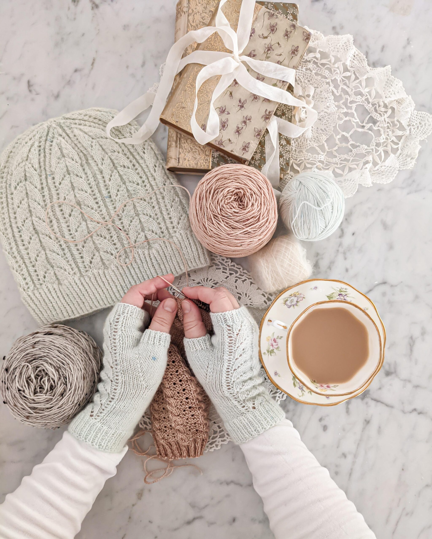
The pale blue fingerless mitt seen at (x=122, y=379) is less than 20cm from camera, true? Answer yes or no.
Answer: no
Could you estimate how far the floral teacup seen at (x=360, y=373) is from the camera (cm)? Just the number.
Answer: 47.3
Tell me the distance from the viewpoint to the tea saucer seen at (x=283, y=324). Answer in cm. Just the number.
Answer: 48.6
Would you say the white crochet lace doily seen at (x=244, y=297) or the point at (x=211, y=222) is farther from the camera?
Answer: white crochet lace doily seen at (x=244, y=297)
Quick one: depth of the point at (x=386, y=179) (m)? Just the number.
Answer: 0.536
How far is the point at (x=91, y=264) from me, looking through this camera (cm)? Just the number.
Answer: 53.9
